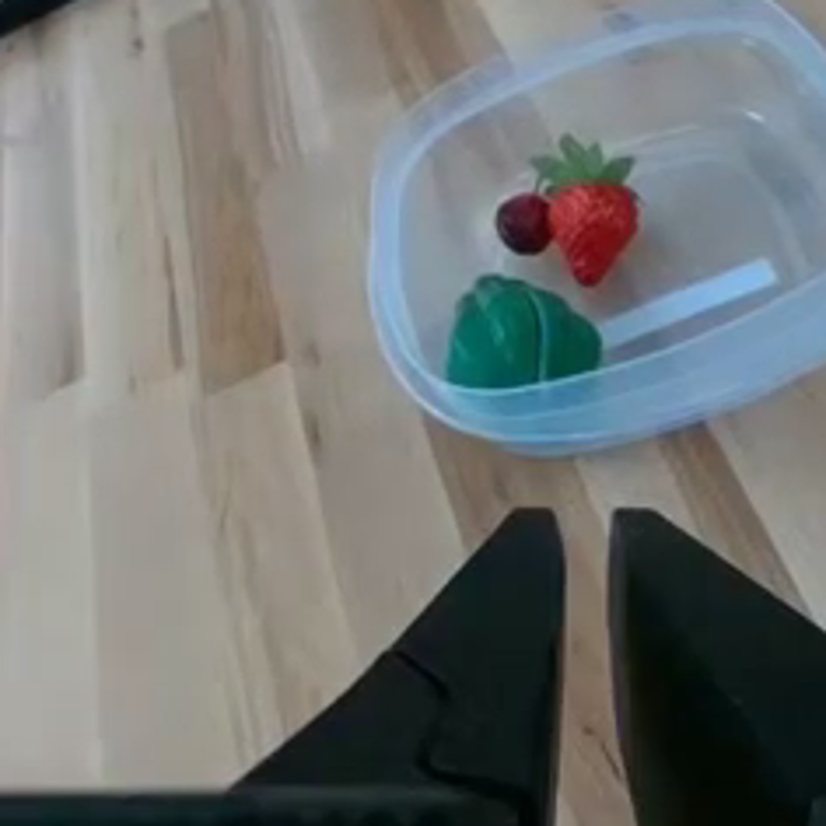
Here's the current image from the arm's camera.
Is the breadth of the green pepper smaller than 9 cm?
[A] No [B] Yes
B
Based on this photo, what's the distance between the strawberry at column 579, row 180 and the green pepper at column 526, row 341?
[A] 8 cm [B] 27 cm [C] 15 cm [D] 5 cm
A
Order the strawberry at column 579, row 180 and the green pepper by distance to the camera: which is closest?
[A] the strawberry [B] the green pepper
B
